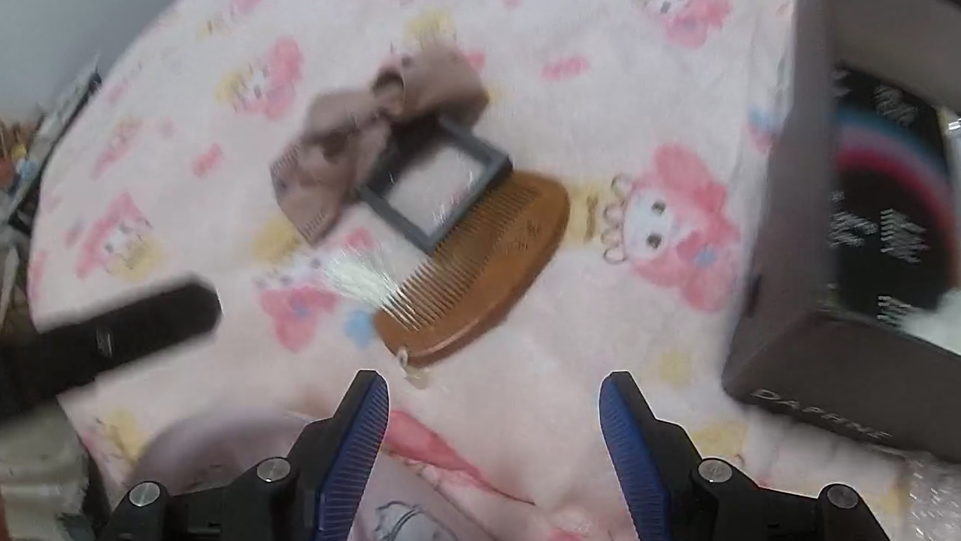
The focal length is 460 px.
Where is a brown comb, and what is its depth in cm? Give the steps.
Pixel: (504, 241)
Edge pixels: (405, 352), (559, 183)
Size in pixels = √((559 − 405)² + (352 − 183)²) = 229 px
Actual size ≈ 11.7 cm
Depth = focal length × actual size ÷ size in pixels = 460 × 11.7 ÷ 229 = 23.5 cm
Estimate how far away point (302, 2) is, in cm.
39.2
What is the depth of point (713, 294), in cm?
19.4
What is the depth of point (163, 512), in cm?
5.6
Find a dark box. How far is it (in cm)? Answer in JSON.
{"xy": [808, 357], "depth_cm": 11.3}
